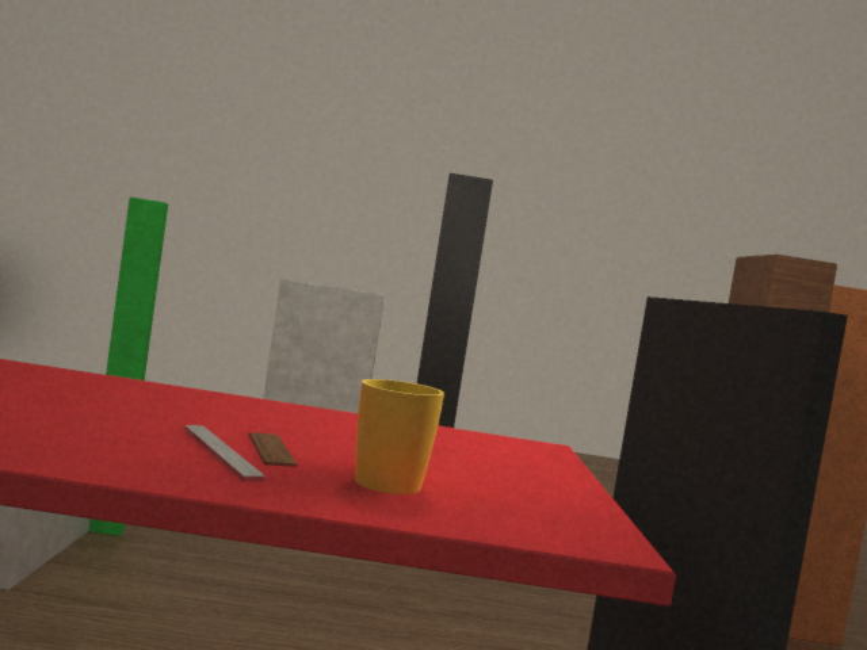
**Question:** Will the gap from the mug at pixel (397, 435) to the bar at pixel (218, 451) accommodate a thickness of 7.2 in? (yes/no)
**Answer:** No.

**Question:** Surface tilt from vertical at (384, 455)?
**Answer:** Roughly 6 degrees.

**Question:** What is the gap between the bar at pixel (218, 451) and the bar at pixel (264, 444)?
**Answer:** Roughly 0.9 in.

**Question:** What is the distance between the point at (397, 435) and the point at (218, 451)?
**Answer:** Roughly 7.6 in.

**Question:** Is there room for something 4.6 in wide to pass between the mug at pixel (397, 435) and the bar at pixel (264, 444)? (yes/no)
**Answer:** No.

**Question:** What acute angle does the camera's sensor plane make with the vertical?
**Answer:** Roughly 3 degrees.

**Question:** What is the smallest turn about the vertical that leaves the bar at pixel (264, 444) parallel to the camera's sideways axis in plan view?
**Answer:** Roughly 70 degrees.

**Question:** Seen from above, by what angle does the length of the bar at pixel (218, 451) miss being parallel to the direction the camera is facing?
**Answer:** Roughly 33 degrees.

